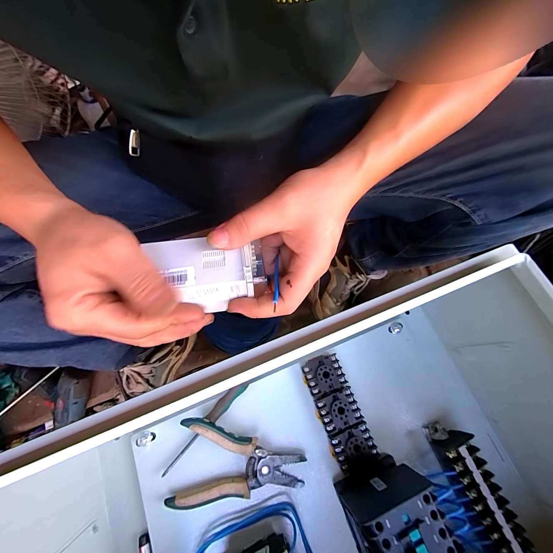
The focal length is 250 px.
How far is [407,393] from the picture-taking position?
0.36 m

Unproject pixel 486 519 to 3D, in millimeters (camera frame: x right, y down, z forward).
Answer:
(230, 265, 278)

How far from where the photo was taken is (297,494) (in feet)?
1.01

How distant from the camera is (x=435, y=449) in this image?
325 mm

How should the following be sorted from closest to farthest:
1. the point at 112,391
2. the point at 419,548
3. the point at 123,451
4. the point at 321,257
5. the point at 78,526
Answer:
the point at 321,257
the point at 419,548
the point at 78,526
the point at 123,451
the point at 112,391

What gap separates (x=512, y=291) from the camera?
0.847ft

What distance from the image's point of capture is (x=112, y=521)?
0.30 meters

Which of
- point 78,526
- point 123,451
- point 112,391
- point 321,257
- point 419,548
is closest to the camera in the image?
point 321,257

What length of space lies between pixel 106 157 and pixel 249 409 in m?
0.38

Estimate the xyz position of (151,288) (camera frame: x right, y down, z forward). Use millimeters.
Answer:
(-79, 7, 159)

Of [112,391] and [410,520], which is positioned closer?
[410,520]

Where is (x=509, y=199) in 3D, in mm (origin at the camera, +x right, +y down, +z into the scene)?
(220, -73, 240)

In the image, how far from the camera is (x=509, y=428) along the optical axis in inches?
12.78

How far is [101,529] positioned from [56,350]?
0.710 feet

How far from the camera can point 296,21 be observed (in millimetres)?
175

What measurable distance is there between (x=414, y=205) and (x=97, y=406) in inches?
30.98

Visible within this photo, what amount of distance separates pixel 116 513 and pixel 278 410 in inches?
8.78

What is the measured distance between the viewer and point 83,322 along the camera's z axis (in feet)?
0.52

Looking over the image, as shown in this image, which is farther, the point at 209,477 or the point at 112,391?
the point at 112,391

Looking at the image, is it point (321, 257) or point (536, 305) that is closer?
point (321, 257)

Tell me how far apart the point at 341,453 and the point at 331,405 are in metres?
0.05

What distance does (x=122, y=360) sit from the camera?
43.9cm

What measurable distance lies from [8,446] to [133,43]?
0.82 metres
